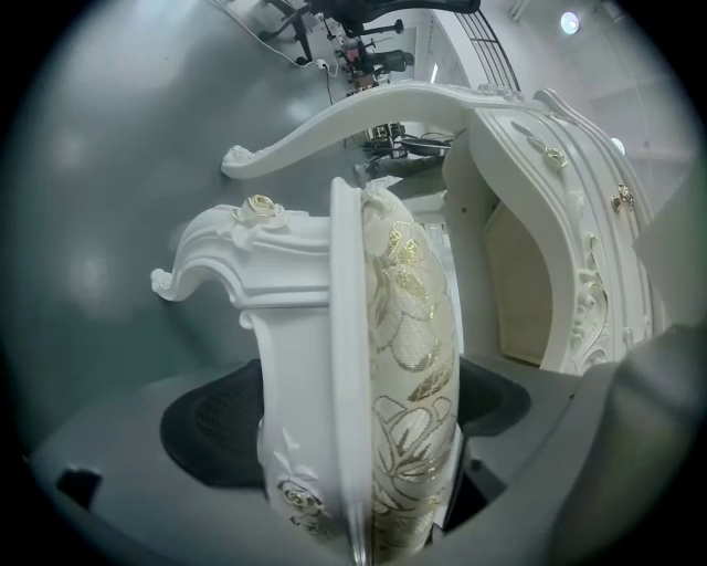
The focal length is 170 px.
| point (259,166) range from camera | 13 inches |
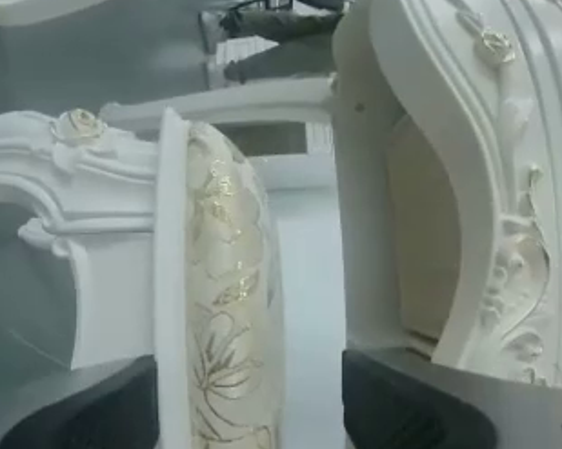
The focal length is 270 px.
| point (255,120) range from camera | 22 inches |
